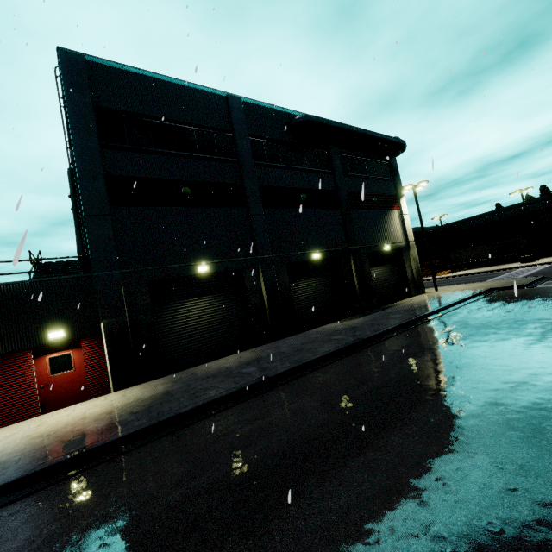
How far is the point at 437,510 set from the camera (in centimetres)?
345

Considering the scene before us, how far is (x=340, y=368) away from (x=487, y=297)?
1438 cm

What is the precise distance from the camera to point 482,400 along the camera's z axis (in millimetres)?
5770

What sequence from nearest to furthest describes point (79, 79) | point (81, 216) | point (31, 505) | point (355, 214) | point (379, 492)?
point (379, 492)
point (31, 505)
point (79, 79)
point (81, 216)
point (355, 214)

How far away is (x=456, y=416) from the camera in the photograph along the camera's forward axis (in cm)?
539

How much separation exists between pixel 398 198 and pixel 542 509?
25.5m

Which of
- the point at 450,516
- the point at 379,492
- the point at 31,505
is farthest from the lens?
the point at 31,505

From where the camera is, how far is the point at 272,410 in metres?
7.22

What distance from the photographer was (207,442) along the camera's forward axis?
6262 millimetres

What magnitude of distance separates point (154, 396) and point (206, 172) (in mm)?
11336

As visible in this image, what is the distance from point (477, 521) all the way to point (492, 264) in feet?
201

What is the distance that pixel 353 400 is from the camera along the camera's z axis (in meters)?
6.93

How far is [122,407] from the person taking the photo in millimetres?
9070

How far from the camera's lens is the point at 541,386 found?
5.87 metres

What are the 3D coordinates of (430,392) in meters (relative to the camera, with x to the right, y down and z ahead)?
(3.67, 2.77, 6.55)

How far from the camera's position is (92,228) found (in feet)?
38.2

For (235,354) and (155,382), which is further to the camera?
(235,354)

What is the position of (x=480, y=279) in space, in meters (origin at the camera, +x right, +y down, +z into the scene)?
(22.37, 0.42, 30.14)

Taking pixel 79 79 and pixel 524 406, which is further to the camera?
pixel 79 79

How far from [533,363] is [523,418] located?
10.0ft

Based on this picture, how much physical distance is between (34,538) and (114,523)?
4.16 feet

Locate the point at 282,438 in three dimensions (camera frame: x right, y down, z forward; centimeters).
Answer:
(14, 341, 580)

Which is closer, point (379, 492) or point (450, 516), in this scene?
point (450, 516)
